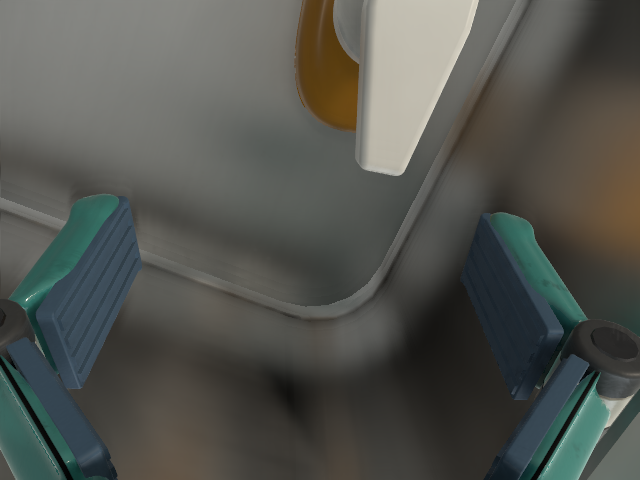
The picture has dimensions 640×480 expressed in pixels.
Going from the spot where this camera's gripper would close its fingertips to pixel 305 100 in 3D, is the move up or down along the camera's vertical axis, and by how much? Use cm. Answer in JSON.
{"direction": "up", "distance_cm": 5.3}

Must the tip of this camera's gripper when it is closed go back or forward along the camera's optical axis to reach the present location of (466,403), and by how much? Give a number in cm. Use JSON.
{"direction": "forward", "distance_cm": 4.3}

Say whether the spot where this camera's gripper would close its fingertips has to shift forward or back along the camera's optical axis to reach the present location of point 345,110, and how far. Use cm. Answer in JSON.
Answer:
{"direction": "forward", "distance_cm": 3.9}

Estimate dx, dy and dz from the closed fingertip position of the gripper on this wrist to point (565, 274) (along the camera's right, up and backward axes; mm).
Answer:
(84, -11, -19)

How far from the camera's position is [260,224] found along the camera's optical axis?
0.279m

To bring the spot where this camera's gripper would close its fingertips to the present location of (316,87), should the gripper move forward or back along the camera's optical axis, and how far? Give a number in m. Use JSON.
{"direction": "forward", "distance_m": 0.036}

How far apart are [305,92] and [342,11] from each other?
57 millimetres

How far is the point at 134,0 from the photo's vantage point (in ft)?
0.780

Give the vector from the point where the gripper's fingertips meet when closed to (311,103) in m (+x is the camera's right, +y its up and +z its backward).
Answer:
(0.001, 0.051, -0.044)

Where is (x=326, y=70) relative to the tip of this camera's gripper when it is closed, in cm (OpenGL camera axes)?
(0.6, 5.8, -2.7)

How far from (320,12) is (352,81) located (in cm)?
2.6

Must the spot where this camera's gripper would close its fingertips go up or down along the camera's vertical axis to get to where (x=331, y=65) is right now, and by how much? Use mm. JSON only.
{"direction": "up", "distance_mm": 59}

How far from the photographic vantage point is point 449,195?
25.2 cm

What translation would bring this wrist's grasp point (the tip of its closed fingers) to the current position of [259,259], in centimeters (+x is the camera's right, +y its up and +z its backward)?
(-3.2, -1.2, -15.0)

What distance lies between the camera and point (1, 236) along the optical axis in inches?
9.74

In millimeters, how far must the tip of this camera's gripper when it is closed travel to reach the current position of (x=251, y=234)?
149

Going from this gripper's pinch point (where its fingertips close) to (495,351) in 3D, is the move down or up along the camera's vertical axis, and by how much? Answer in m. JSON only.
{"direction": "down", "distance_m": 0.028}

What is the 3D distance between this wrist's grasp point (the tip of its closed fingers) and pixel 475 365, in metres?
0.092

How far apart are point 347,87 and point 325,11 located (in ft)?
0.082

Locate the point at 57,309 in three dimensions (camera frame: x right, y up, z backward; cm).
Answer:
(-5.1, -1.4, -9.3)
